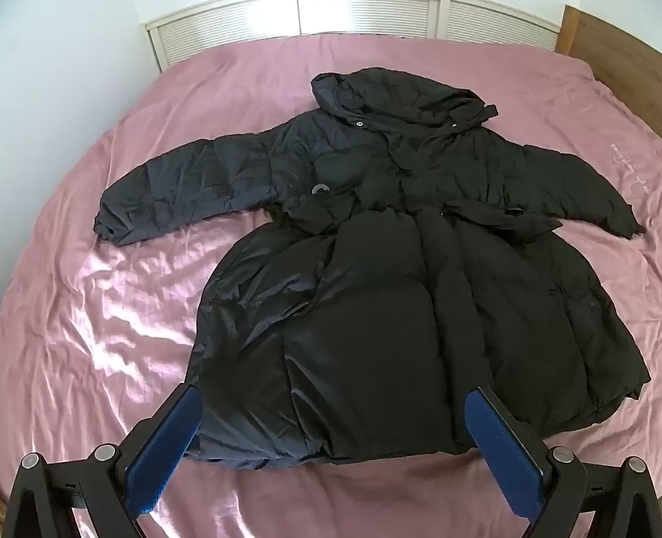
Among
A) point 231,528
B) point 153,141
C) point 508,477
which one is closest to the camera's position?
point 508,477

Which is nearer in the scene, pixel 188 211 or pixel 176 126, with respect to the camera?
pixel 188 211

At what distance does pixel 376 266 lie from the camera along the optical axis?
0.33 m

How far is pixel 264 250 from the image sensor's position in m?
0.37

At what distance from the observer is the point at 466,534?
0.670ft

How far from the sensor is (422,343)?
10.83 inches

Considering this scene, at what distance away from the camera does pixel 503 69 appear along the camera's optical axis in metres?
0.84

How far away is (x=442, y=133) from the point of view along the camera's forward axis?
1.763 ft

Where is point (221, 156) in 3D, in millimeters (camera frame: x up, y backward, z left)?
(199, -494, 189)

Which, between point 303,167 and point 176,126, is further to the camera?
point 176,126

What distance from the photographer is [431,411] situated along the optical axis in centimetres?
24.1

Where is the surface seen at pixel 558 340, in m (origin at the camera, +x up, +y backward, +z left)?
(-0.076, -0.283, -0.264)

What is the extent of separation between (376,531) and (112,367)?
1.244 feet

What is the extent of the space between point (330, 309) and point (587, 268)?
398mm

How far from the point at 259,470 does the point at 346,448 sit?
100 millimetres

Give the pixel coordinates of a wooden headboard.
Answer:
(640, 71)

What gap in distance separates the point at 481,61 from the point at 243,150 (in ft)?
3.23

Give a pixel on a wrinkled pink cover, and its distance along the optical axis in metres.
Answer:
(76, 308), 0.374 metres

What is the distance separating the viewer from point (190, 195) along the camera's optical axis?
0.44m
